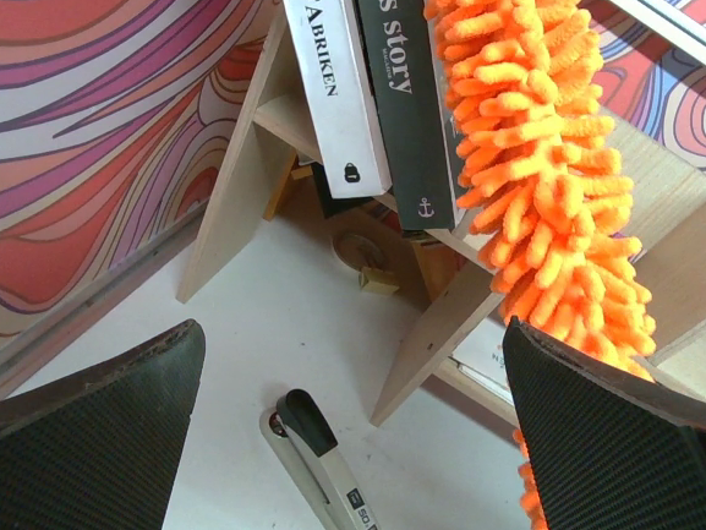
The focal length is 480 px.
When you look at this picture and think about how far things are from the camera, which would you say is nearer, pixel [59, 154] or pixel [630, 304]?
1: pixel [59, 154]
2: pixel [630, 304]
2: pixel [630, 304]
pixel [44, 484] further than 18 cm from cam
1: No
2: Yes
1: No
Report the depth value at pixel [261, 268].
1: 35 cm
2: 20 cm
3: 62 cm
3: 62 cm
Give me the range from the camera to pixel [556, 154].
1: 36 cm
2: 20 cm
2: 20 cm
What is the distance between the camera and pixel [567, 72]?
1: 38 cm
2: 20 cm
3: 11 cm
4: 6 cm
2: 20 cm
What's the distance to pixel [138, 230] from the camera position?
1: 58 cm
2: 93 cm
3: 233 cm
4: 147 cm
1: 58 cm
